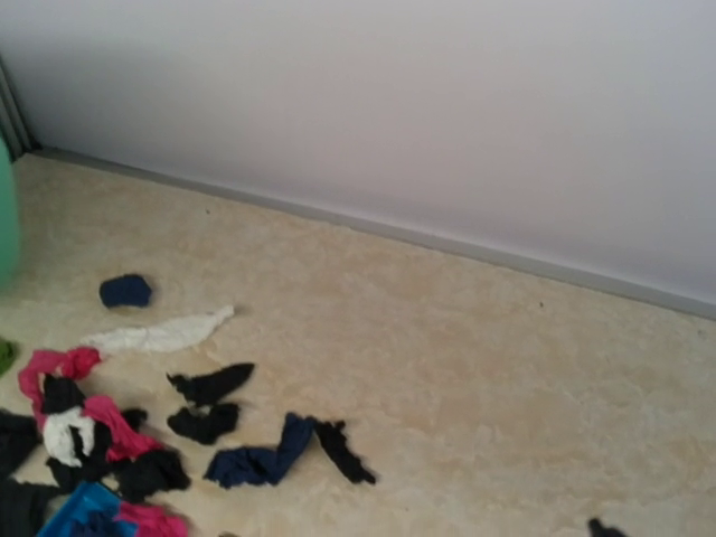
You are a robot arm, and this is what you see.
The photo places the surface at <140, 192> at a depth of 27.2 inches.
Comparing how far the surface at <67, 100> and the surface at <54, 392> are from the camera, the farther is the surface at <67, 100>.
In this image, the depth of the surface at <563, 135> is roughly 20.2 inches.
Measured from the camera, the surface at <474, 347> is 20.6 inches away.
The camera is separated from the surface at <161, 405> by 18.7 inches.
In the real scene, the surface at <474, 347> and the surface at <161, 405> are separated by 11.3 inches, point to point.
